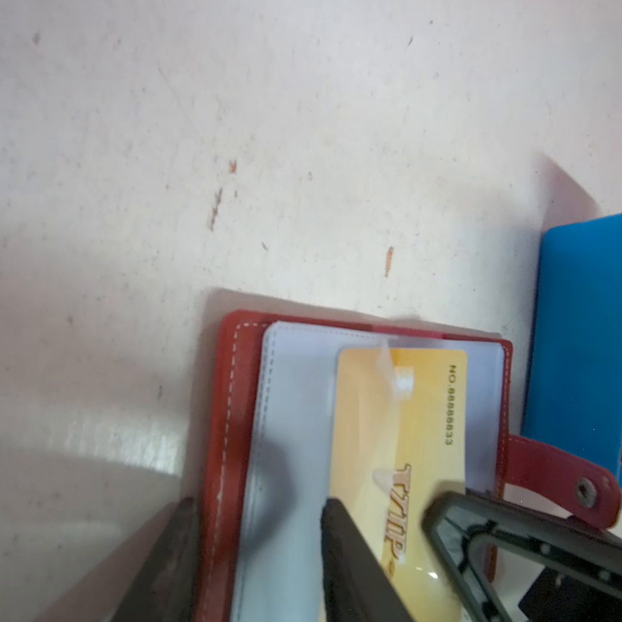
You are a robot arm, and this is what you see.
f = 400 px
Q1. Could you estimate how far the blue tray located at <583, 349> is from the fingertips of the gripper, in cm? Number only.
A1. 18.1

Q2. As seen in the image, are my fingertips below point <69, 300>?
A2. yes

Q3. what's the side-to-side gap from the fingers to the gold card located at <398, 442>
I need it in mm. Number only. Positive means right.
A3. 43

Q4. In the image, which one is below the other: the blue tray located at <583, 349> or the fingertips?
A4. the fingertips

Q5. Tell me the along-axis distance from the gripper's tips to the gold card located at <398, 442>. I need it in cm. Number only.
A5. 2.9

